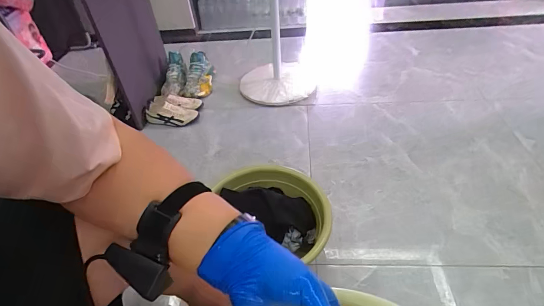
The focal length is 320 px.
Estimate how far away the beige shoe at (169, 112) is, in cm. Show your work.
Opposite edges: (145, 110), (198, 117)
Actual span across the line of sight ≈ 24.8 cm
Span in the image = √((198 − 145)² + (117 − 110)²) = 53 px
Distance from the camera = focal length × actual span / span in the image = 320 × 24.8 / 53 = 149.7 cm
